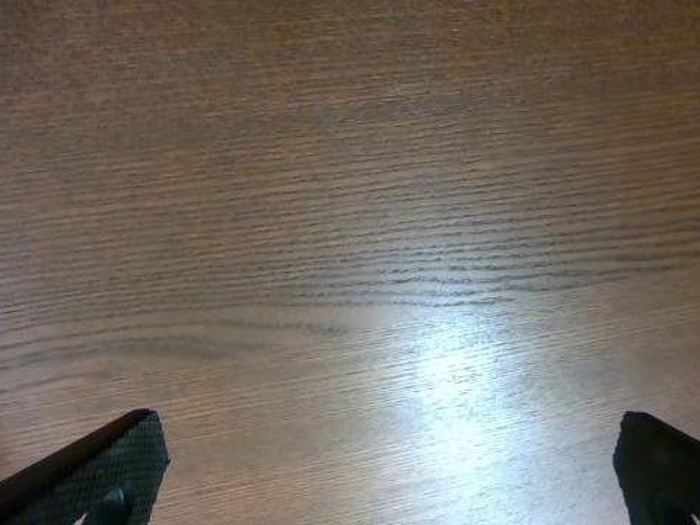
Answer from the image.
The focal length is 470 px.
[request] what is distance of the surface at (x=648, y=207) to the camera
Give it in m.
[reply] Roughly 0.201 m.
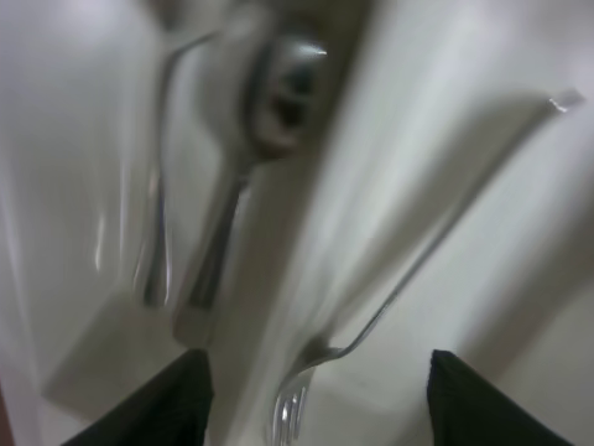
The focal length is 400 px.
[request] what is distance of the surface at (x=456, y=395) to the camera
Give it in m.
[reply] Roughly 0.073 m.
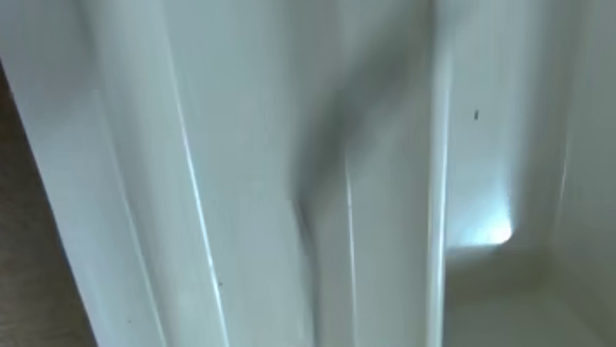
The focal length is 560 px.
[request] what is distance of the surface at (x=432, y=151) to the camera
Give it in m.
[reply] Roughly 0.193 m.
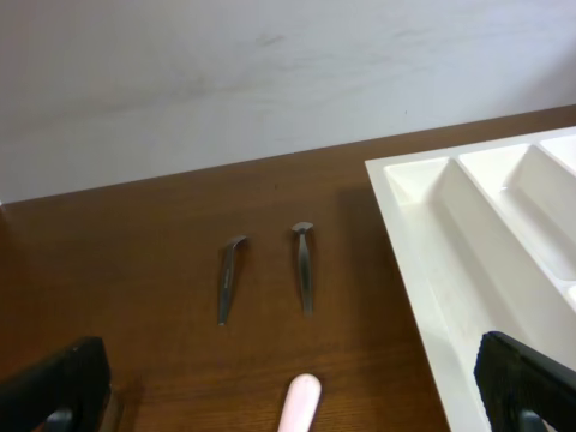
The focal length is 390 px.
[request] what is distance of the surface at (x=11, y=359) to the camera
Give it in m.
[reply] Roughly 0.349 m.
